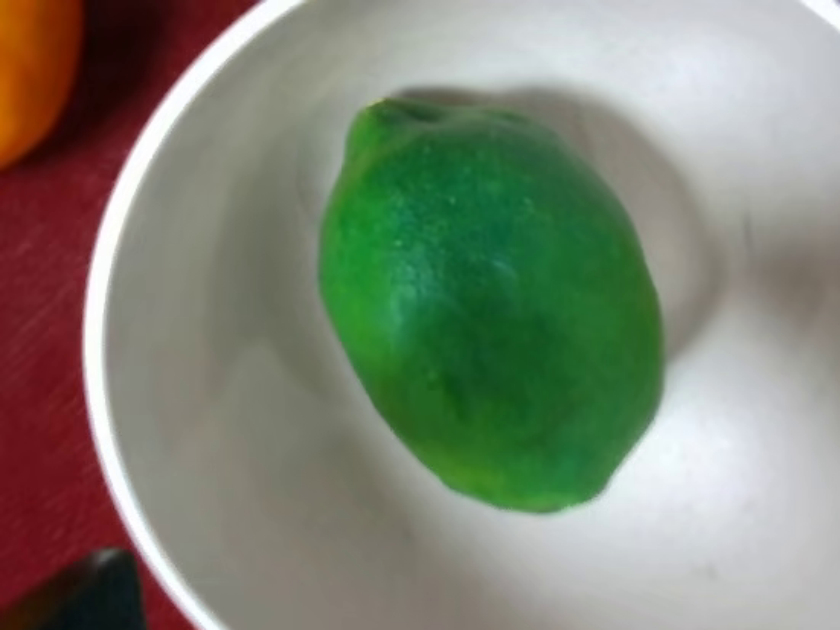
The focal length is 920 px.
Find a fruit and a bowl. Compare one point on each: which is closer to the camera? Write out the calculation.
Fruit: at (491, 298), depth ~ 16.2 cm
Bowl: at (793, 383), depth ~ 21.2 cm
Comparison: 16.2 < 21.2
Answer: fruit
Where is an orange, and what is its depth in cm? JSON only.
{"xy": [31, 63], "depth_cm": 17.7}
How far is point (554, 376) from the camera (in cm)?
16.7
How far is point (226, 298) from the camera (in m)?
0.177
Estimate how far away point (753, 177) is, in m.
0.203
